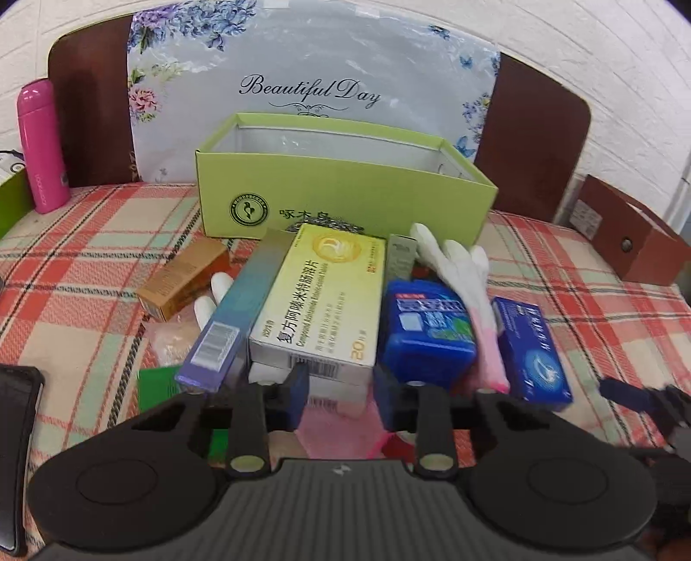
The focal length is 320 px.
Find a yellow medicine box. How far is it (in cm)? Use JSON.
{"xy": [319, 302], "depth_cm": 16.7}
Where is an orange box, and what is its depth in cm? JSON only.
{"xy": [186, 280], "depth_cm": 20.8}
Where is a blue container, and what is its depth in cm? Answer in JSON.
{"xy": [425, 331], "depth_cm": 16.8}
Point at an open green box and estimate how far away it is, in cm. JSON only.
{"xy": [345, 190], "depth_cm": 25.2}
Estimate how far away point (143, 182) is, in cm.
35.7
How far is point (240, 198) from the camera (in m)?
0.25
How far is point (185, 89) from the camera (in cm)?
29.0
